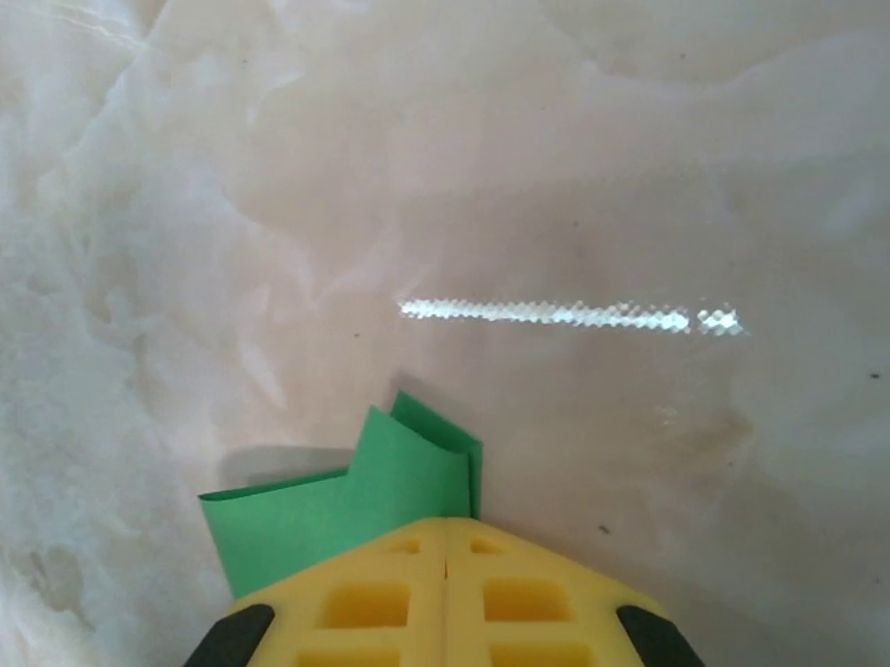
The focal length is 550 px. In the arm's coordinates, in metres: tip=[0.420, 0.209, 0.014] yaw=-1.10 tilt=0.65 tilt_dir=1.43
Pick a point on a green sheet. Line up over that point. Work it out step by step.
Green sheet: pixel (415, 468)
Spot straight below the gripper: (464, 534)
Error right in the picture ≈ -0.008 m
Error up in the picture ≈ 0.012 m
Picture right, in the arm's axes = (cos(yaw), sin(yaw)) = (cos(-1.10), sin(-1.10)) = (0.454, -0.891)
Picture up, in the arm's axes = (-sin(yaw), cos(yaw)) = (0.891, 0.454)
Move = error right × picture right + error up × picture up = -0.008 × (0.454, -0.891) + 0.012 × (0.891, 0.454) = (0.007, 0.013) m
Target = tip + move = (0.420, 0.209) + (0.007, 0.013) = (0.427, 0.222) m
Length of the move = √(0.007² + 0.013²) = 0.015 m
Already lined up (within 0.02 m)? 0.015 < 0.02, so yes
